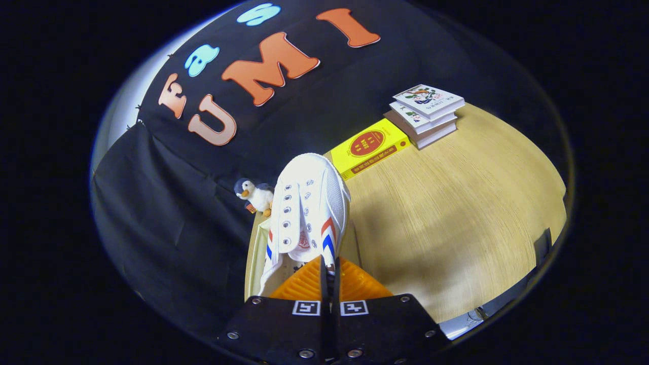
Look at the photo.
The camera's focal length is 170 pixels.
<question>Is it the yellow book at (367, 147) or the wooden table at (456, 213) that's farther from the camera?
[A] the yellow book
[B] the wooden table</question>
<answer>A</answer>
<question>At what distance from the camera does the small penguin toy at (253, 195) appear?
[A] 138 centimetres
[B] 70 centimetres
[C] 271 centimetres</question>
<answer>B</answer>
<question>distance camera pixel (285, 113)
[A] 69 centimetres
[B] 39 centimetres</question>
<answer>A</answer>
<question>Is it pixel (233, 142) or pixel (426, 169) that's farther from the camera?
[A] pixel (233, 142)
[B] pixel (426, 169)</question>
<answer>A</answer>
<question>Compute the depth of pixel (402, 140) in camera coordinates.
[A] 94 centimetres
[B] 66 centimetres
[C] 46 centimetres</question>
<answer>C</answer>
<question>Of pixel (297, 196) and pixel (440, 276), which sits deeper in the scene?
[A] pixel (297, 196)
[B] pixel (440, 276)</question>
<answer>B</answer>
